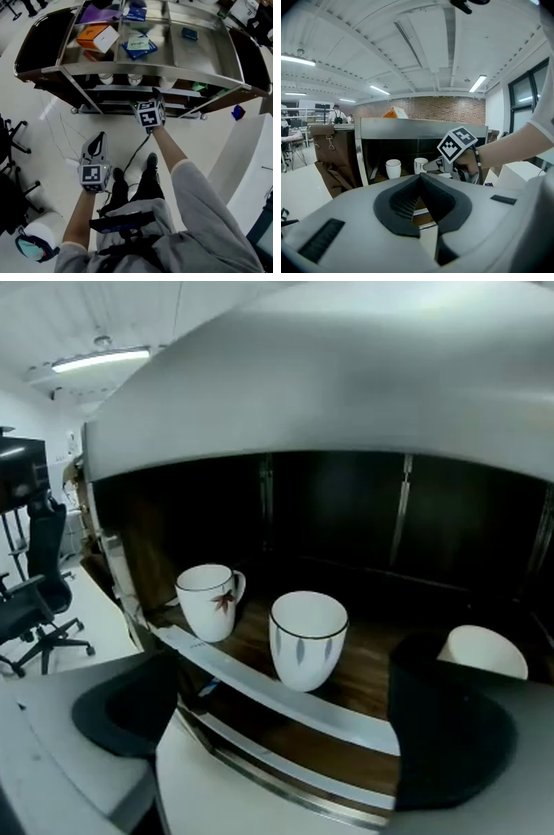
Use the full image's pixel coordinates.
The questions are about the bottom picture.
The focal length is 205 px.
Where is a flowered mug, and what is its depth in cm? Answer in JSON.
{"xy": [209, 600], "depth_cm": 23.8}
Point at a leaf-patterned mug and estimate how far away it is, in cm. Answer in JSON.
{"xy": [307, 639], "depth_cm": 16.8}
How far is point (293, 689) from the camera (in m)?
0.209
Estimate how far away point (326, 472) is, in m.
0.493
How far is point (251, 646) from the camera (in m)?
0.273
